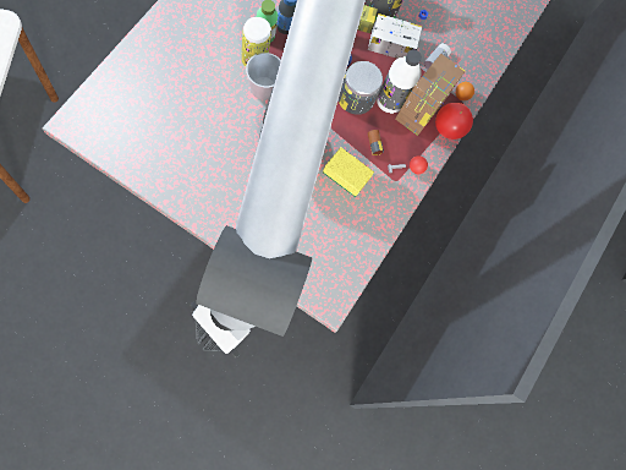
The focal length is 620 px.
i need the depth for the spot at (294, 256) -> Approx. 2.5 feet.
Estimate how far the bottle at (400, 82) lies from the sponge at (347, 171) in the physical scene. -> Approx. 0.7 feet.
Estimate how far from the lens the sponge at (347, 171) is. -> Approx. 4.3 feet.
Give me the depth of the bottle at (400, 82). -> Approx. 4.3 feet.
What is the depth separation between the spot at (132, 92) and the spot at (196, 464), the farther of the two? -> Approx. 1.8 feet.
